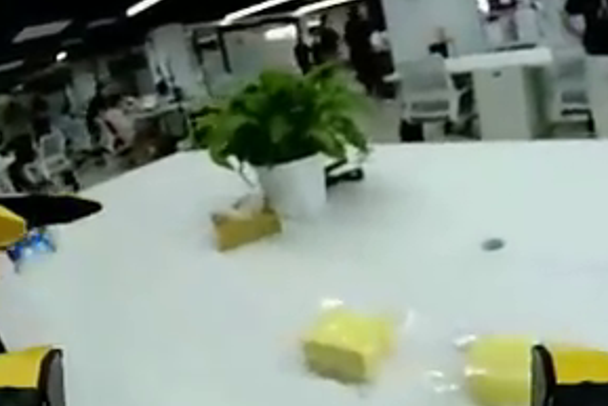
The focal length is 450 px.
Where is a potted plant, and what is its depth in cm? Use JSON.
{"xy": [289, 123], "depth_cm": 83.9}
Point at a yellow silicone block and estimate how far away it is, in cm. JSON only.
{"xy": [346, 346], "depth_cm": 43.4}
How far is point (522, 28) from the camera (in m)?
5.112
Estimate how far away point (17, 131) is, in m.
5.017
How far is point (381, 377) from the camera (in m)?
0.426
